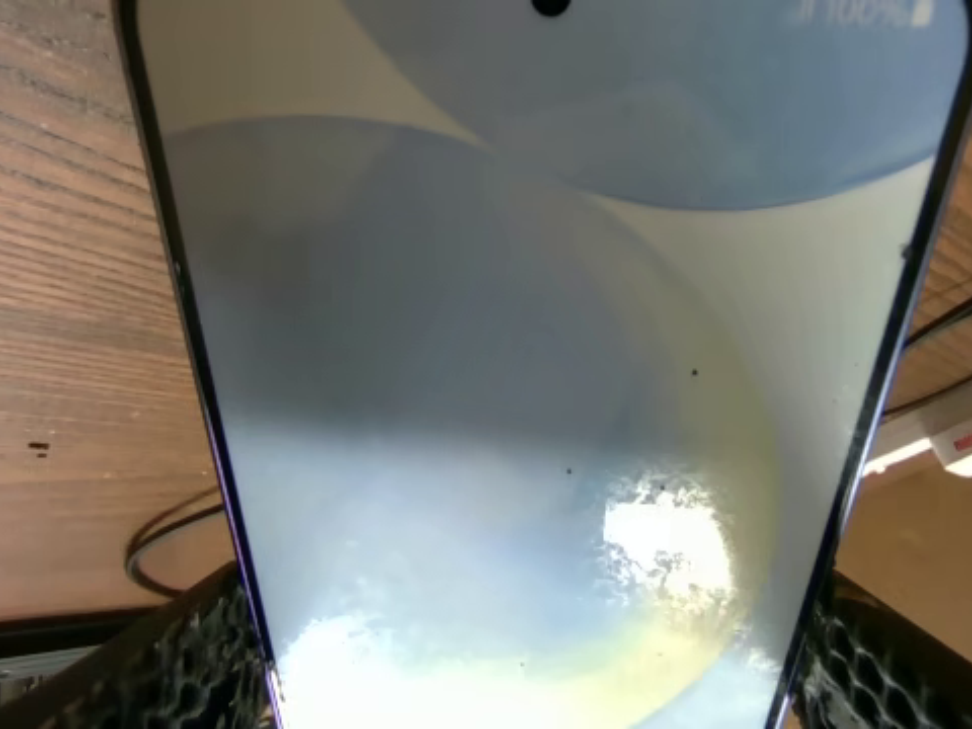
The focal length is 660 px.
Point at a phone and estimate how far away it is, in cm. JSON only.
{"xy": [547, 219], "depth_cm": 6.3}
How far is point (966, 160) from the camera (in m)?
0.214
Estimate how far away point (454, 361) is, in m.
0.070
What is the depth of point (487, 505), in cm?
7.8
